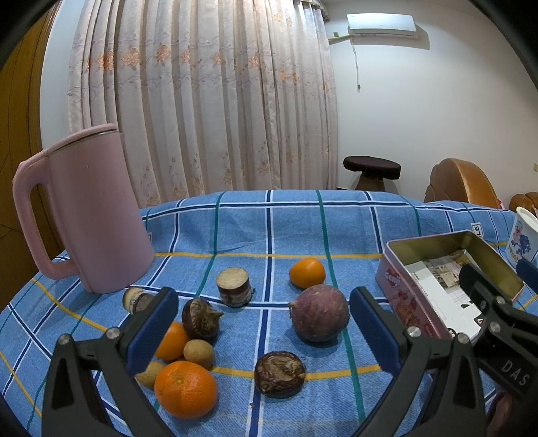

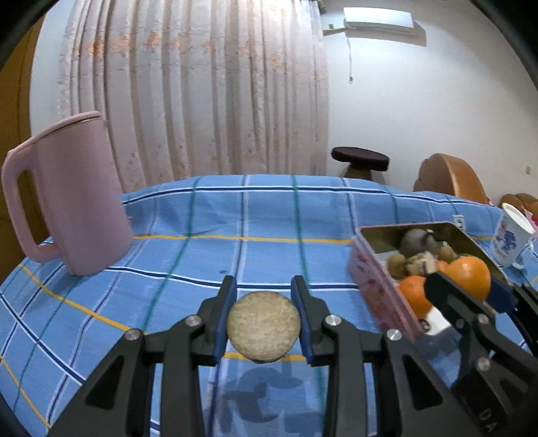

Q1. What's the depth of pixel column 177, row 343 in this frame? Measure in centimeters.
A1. 6.2cm

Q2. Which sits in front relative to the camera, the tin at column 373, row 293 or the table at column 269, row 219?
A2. The tin

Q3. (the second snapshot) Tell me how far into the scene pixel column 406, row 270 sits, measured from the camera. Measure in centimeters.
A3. 18.0cm

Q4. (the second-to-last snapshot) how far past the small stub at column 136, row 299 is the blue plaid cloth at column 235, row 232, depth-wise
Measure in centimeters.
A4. 12.0cm

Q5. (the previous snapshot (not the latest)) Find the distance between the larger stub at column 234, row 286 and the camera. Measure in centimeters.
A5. 19.4cm

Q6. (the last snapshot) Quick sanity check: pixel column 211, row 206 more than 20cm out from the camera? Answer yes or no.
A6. Yes

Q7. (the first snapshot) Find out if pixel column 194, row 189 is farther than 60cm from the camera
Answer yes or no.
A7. Yes

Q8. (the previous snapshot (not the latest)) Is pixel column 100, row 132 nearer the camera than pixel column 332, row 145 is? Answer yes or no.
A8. Yes

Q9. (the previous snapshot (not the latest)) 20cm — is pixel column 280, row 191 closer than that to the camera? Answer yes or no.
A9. No

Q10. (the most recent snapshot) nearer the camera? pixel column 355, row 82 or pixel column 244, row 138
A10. Pixel column 244, row 138

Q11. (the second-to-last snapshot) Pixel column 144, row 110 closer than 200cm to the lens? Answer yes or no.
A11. Yes

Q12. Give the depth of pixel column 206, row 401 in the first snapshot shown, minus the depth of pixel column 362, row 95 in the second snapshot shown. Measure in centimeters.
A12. -166.5cm

